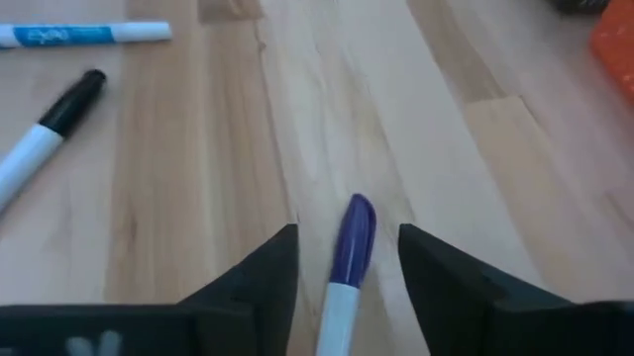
**Question:** How far are the gripper fingertips from the marker seen at (36, 147)? No need to be exact.
**Answer:** 0.14 meters

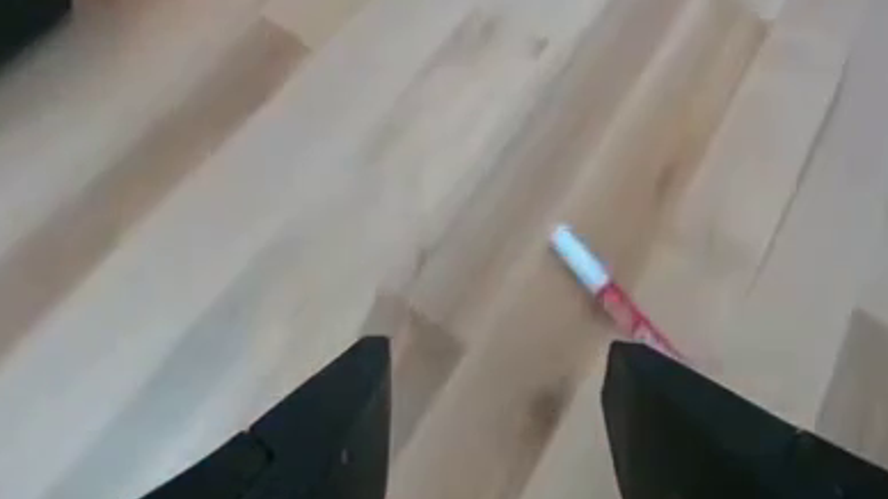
**Question:** How far are the gripper fingertips from the pink marker? No need to be exact.
**Answer:** 0.20 meters

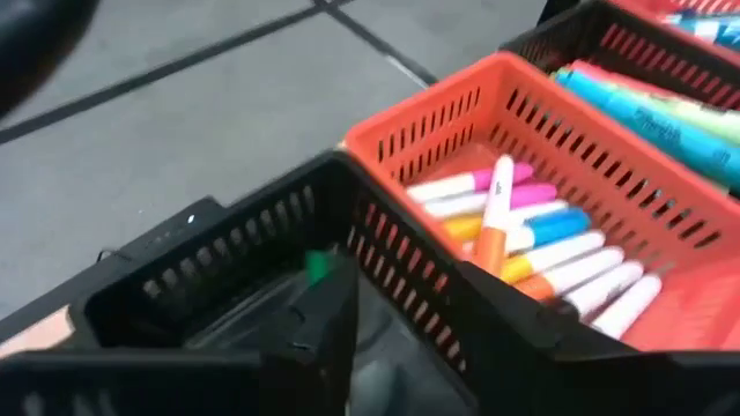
**Question:** How far are the gripper fingertips from the blue marker seen at (697, 148)? No need to be exact.
**Answer:** 0.19 meters

